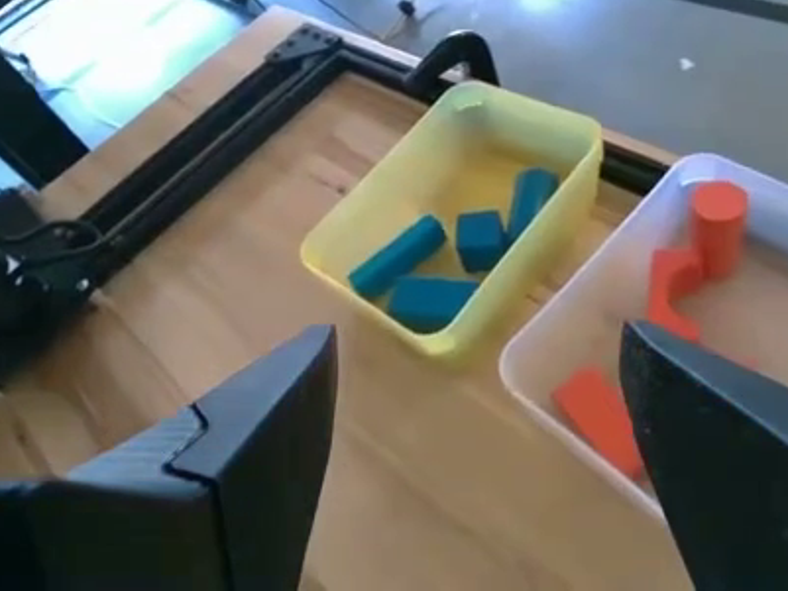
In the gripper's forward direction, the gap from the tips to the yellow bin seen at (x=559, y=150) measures 13.7 inches.
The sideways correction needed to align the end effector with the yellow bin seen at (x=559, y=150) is 3.3 inches right.
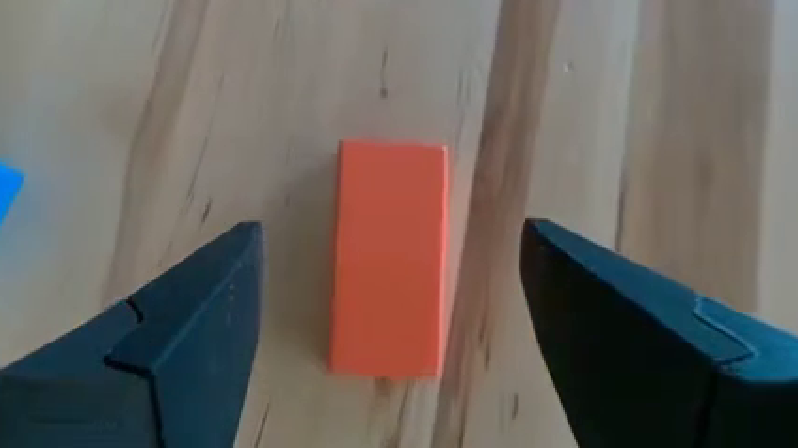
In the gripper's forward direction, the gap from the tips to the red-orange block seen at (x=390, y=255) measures 1.7 inches.
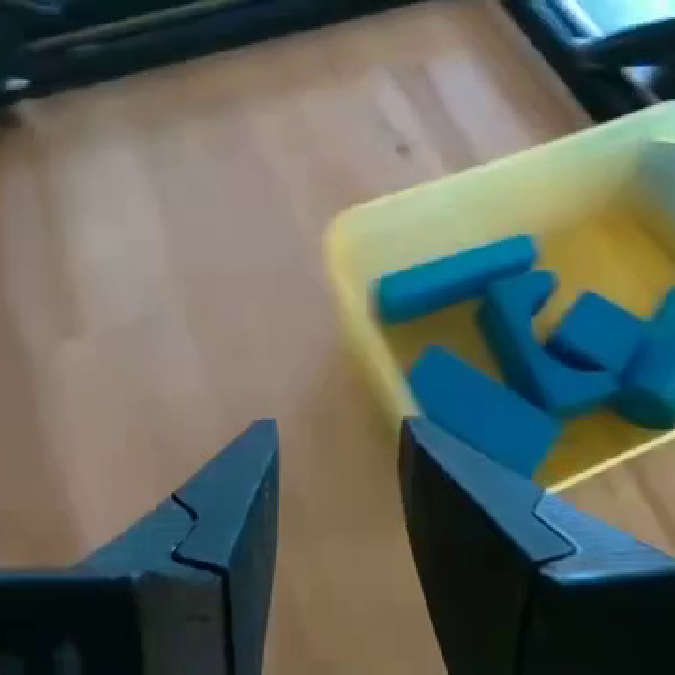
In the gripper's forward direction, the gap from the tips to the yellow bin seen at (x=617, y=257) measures 8.3 inches.
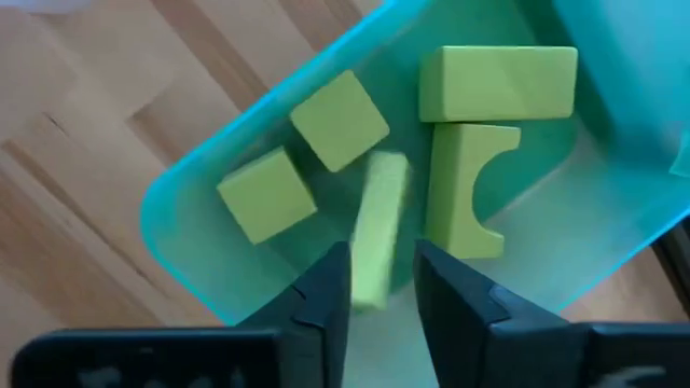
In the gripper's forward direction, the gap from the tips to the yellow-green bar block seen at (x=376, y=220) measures 1.1 inches.
